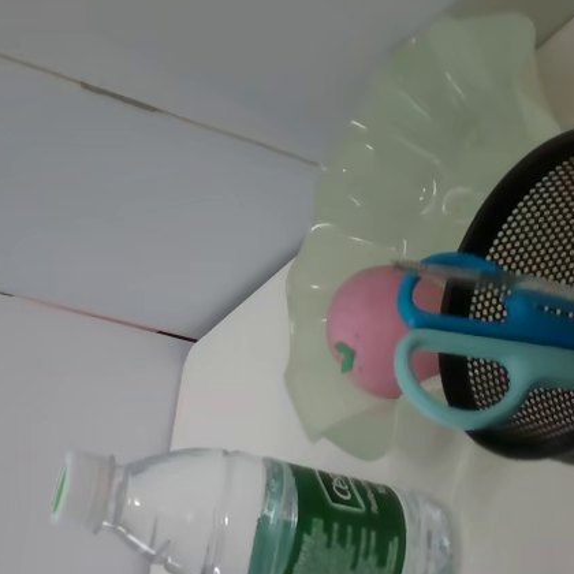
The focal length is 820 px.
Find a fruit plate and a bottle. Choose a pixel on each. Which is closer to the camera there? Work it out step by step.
Fruit plate: pixel (453, 110), depth: about 42.0 cm
Bottle: pixel (231, 520), depth: about 34.5 cm
Depths: 34.5 < 42.0
Closer to the camera: bottle
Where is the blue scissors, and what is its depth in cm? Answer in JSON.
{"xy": [544, 349], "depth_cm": 21.9}
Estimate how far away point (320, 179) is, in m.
0.50
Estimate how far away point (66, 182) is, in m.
0.61
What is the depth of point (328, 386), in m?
0.44
